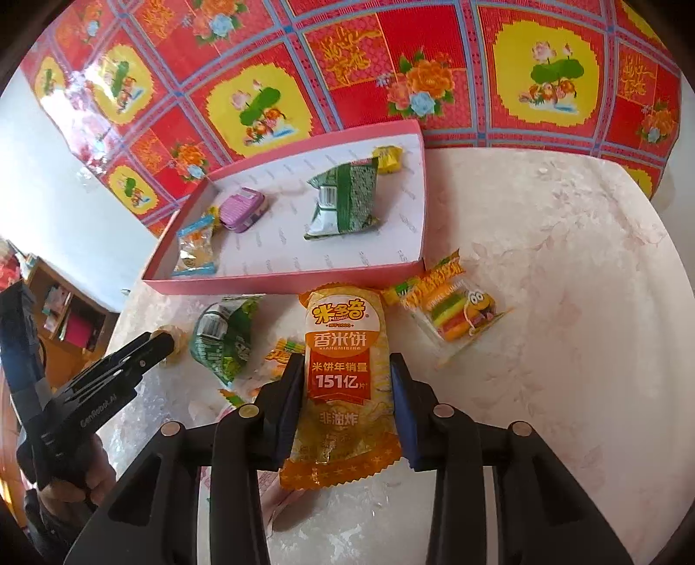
| camera-to-yellow rice cracker packet at (345, 383) distance | 10 cm. |
| spatial distance pixel (389, 166) to the burger gummy packet at (461, 313) | 15 cm. |
| pixel (389, 166) to the burger gummy packet at (461, 313) depth separation | 9 cm. |
| depth of pixel (377, 405) | 10 cm. |
